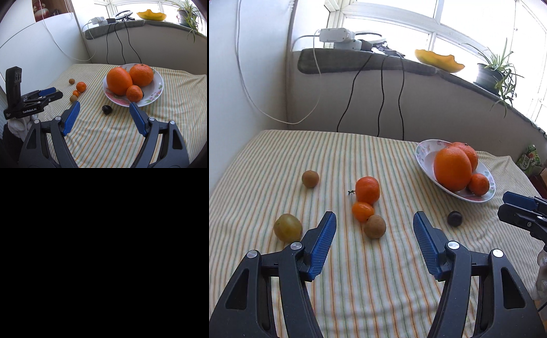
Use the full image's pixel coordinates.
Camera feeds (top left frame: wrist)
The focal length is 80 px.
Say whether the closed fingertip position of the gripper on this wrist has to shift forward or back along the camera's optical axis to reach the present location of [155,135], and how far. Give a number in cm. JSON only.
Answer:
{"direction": "back", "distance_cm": 8.4}

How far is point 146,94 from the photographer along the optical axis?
0.615 ft

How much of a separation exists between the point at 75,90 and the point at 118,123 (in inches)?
7.20

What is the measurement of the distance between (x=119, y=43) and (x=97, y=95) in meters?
0.337

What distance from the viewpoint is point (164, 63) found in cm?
36.4

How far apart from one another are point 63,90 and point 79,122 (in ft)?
0.607

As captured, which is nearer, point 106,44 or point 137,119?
point 137,119

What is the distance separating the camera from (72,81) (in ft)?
1.071

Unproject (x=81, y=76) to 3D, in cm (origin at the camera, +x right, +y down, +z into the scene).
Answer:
(-10.5, -2.2, 35.8)

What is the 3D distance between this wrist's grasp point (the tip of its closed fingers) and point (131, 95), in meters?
0.063

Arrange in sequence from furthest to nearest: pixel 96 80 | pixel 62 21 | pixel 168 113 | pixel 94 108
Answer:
1. pixel 62 21
2. pixel 96 80
3. pixel 94 108
4. pixel 168 113

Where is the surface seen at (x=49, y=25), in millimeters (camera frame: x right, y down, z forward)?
(-328, -335, 301)

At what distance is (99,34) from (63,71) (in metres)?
0.332

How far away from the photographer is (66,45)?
0.454m

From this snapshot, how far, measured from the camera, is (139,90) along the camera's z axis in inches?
6.27

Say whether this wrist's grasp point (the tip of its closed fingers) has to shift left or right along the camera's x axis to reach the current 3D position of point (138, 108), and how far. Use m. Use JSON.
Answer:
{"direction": "right", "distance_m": 0.043}

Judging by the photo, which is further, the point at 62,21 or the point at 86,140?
the point at 62,21

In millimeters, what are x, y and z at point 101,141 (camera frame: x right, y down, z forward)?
(-6, 127, 134)

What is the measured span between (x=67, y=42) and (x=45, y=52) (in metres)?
0.172

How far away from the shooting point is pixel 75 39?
0.500m

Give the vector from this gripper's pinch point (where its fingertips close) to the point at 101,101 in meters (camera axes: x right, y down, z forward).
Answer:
(-0.009, 0.020, 0.098)

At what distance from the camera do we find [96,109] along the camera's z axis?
0.210 metres

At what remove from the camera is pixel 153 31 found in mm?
287

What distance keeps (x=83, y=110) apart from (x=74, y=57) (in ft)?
1.433

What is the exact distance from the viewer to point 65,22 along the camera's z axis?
1.255 feet

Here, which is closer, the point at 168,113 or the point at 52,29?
the point at 168,113

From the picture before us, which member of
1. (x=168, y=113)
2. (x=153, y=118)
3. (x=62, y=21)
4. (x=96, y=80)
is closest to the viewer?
(x=153, y=118)
